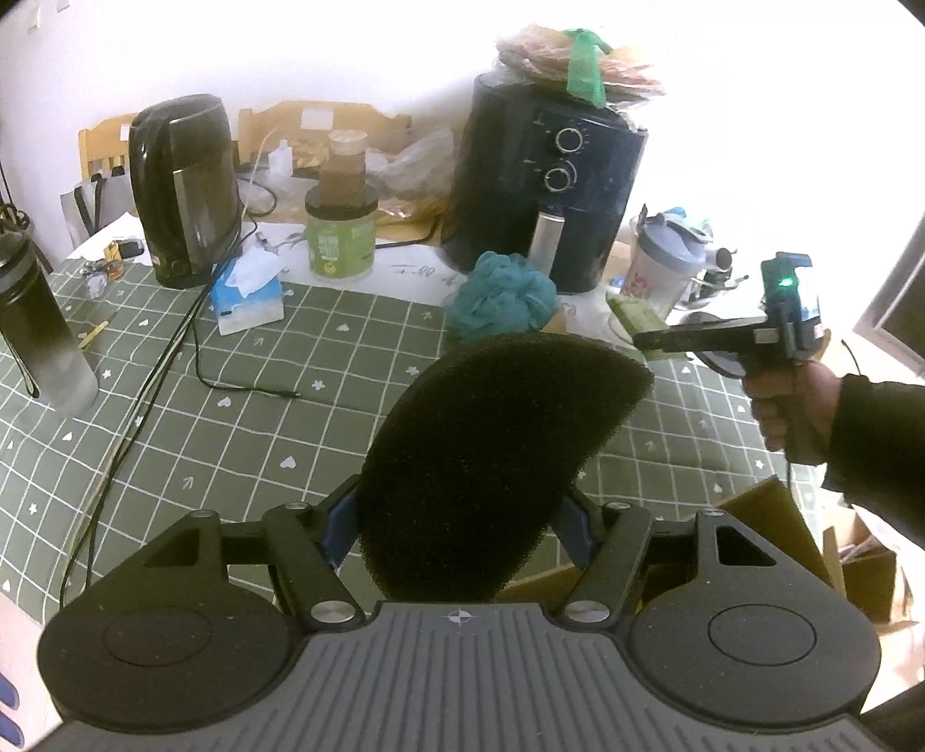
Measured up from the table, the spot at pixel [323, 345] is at 0.000 meters.
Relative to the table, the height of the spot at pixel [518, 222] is 0.112 meters.
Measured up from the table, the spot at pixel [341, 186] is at 0.138 meters.
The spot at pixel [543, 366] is 0.271 meters above the table.
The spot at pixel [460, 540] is 0.220 meters above the table.
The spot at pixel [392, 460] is 0.241 meters above the table.
